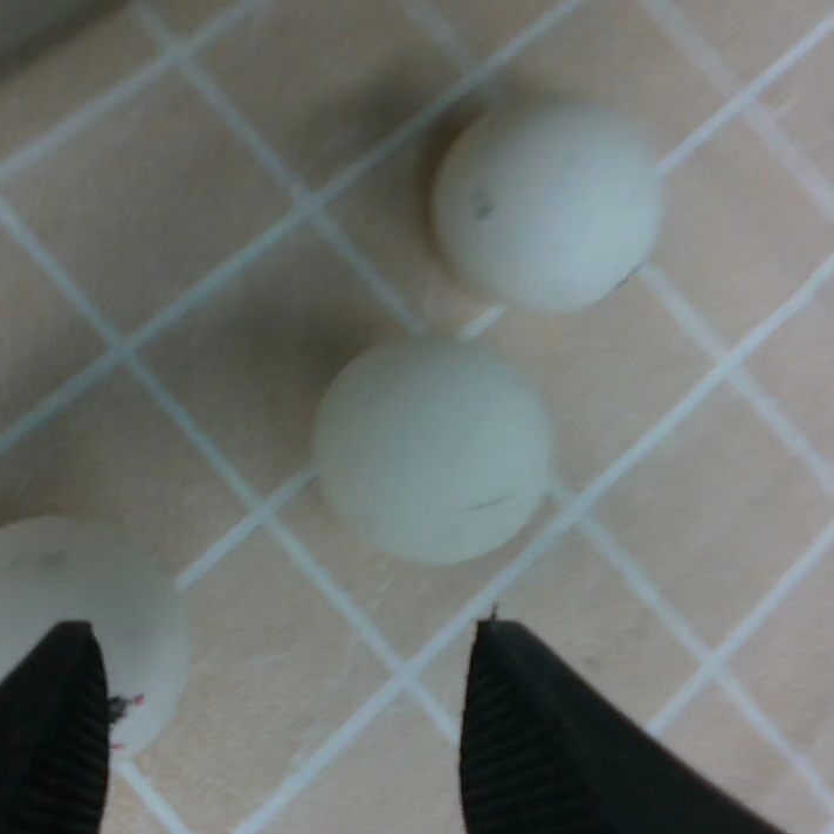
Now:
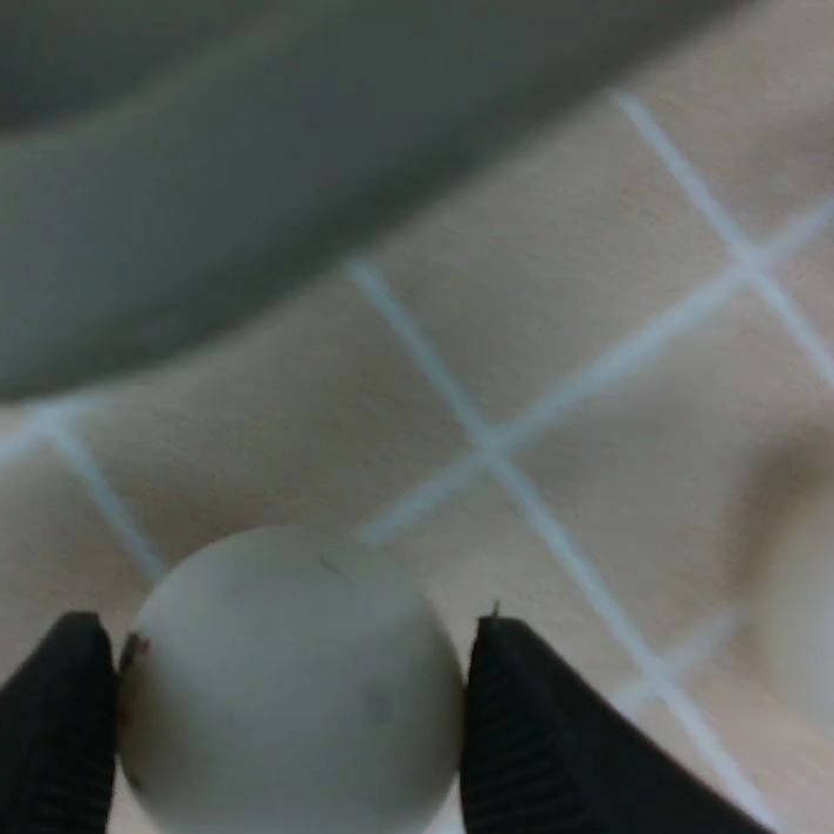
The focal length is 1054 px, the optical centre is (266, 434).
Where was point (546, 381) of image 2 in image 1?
[162, 298]
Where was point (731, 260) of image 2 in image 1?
[294, 202]
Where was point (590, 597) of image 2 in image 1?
[203, 454]
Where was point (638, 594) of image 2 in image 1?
[238, 449]
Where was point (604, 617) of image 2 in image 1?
[214, 467]
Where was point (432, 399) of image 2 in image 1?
[73, 316]
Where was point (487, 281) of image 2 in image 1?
[111, 225]
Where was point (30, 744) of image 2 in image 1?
on the gripper
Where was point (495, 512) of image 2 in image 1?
[128, 398]
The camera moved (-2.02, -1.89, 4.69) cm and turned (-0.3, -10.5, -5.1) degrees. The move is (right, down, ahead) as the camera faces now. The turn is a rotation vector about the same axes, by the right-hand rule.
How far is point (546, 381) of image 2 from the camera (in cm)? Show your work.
Match in image 1: (162, 298)
Lens distortion: small
Without the rotation = (162, 298) rotated by (0.3, 10.5, 5.1) degrees = (368, 292)
Shift in x = 368 - 546 = -178 px
Pixels from centre = 368 - 266 = 102 px
Depth = (focal length × move right - pixels from centre × move ahead) / shift = (1054 × (-2.02) - 102 × 4.69) / (-178) = (-2129.08 - 478.38) / (-178) = -2607.46 / (-178) = 14.6 cm
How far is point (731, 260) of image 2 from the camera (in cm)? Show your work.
Match in image 1: (294, 202)
Lens distortion: small
Without the rotation = (294, 202) rotated by (0.3, 10.5, 5.1) degrees = (512, 203)
Shift in x = 512 - 731 = -219 px
Pixels from centre = 512 - 266 = 246 px
Depth = (focal length × move right - pixels from centre × move ahead) / shift = (1054 × (-2.02) - 246 × 4.69) / (-219) = (-2129.08 - 1153.74) / (-219) = -3282.82 / (-219) = 15.0 cm
